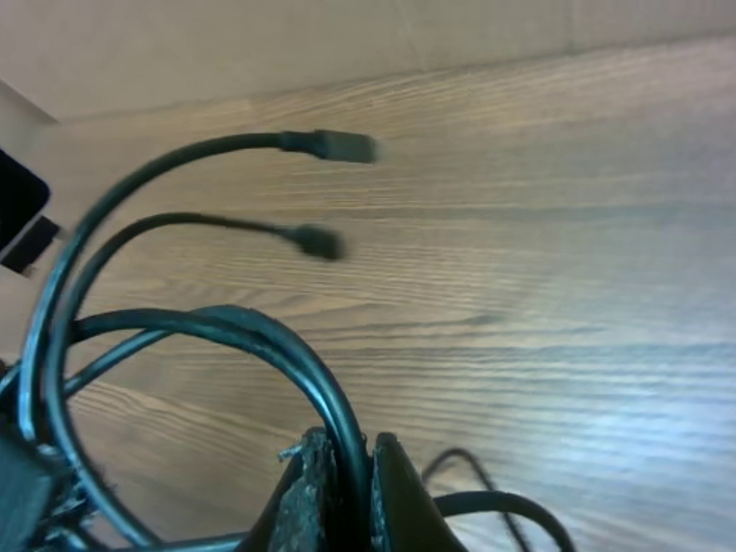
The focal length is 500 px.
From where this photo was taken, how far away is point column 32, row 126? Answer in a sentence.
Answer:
Along the camera's viewing axis, point column 32, row 126 is 840 millimetres out.
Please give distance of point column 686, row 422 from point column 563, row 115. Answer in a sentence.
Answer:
The Euclidean distance from point column 686, row 422 to point column 563, row 115 measures 258 millimetres.
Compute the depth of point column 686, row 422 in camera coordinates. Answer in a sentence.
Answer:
Point column 686, row 422 lies at roughly 302 millimetres from the camera.
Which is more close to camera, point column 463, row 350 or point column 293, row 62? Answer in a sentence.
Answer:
In the depth comparison of point column 463, row 350 and point column 293, row 62, the closer one is point column 463, row 350.
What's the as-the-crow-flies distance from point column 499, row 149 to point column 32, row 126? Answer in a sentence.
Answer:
The 3D distance between point column 499, row 149 and point column 32, row 126 comes to 809 millimetres.
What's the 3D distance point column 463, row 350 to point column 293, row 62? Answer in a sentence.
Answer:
The vector from point column 463, row 350 to point column 293, row 62 has a length of 375 millimetres.
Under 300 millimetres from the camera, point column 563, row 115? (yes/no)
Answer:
no
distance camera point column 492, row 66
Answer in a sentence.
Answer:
Point column 492, row 66 sits 476 millimetres from the camera.
